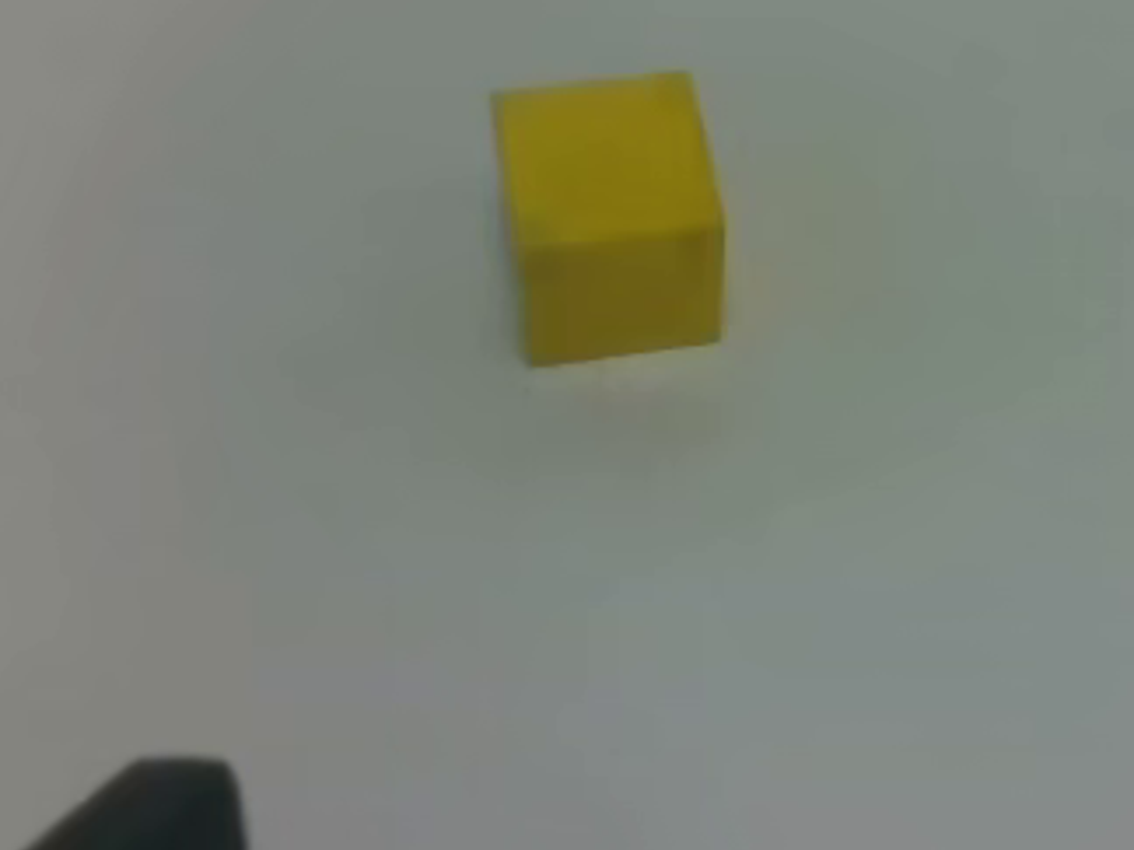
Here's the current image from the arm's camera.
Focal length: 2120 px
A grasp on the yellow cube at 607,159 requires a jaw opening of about four centimetres.
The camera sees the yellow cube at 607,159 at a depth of forty-one centimetres.
